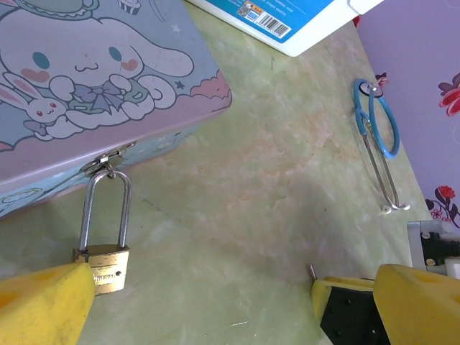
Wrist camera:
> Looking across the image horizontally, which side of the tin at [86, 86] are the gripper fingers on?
right
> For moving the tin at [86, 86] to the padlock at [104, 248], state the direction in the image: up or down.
down
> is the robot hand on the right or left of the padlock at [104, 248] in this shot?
right
